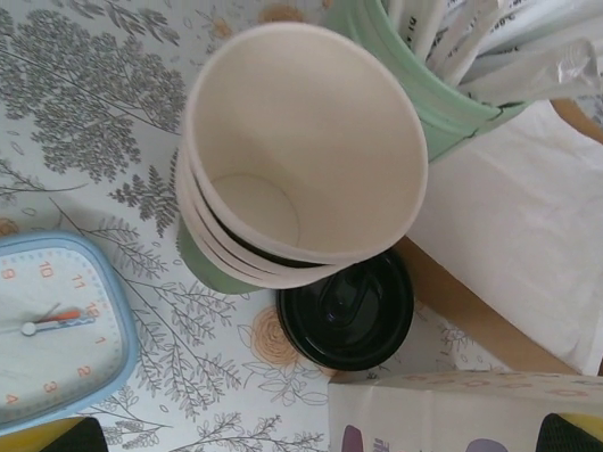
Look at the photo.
- If objects are stored in an array ordered by image column, with index 0 at the left, which gets index 0: the blue clock or the black lid?
= the blue clock
- To stack the blue clock on top of the black lid, which way across the picture must the blue clock be moved, right or left?
= right
